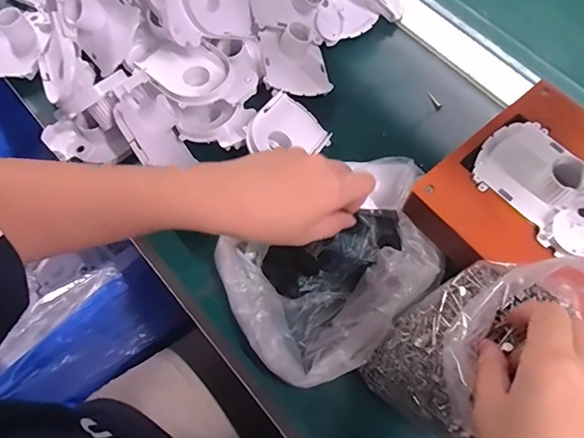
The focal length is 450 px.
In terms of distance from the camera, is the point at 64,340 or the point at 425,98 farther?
the point at 64,340

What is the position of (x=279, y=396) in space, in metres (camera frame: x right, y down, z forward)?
(-0.010, 0.136, 0.342)

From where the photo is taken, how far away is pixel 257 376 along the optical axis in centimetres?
34.6

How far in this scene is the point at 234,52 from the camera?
1.408 ft

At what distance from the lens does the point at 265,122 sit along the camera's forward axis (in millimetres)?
392

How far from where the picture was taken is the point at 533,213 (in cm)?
31.5

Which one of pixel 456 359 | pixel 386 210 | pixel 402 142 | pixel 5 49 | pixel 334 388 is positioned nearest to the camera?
pixel 456 359

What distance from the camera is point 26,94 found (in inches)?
18.02

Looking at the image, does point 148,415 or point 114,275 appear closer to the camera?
point 148,415

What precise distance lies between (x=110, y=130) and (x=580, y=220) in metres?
0.385

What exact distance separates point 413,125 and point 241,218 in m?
0.227

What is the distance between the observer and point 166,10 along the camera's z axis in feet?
1.148

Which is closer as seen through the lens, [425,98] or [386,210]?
[386,210]

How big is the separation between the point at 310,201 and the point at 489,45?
0.982 ft

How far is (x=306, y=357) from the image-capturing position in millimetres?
336

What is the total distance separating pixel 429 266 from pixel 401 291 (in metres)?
0.036

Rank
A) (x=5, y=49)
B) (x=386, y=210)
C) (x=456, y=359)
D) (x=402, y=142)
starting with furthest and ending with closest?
(x=5, y=49) > (x=402, y=142) > (x=386, y=210) > (x=456, y=359)

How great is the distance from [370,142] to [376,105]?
0.134 ft

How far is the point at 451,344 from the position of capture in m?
0.248

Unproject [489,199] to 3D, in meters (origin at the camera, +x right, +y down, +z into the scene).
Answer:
(0.144, -0.014, 0.324)

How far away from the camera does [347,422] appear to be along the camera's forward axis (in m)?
0.329

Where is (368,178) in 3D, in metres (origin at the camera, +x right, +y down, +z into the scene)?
(0.054, -0.029, 0.313)
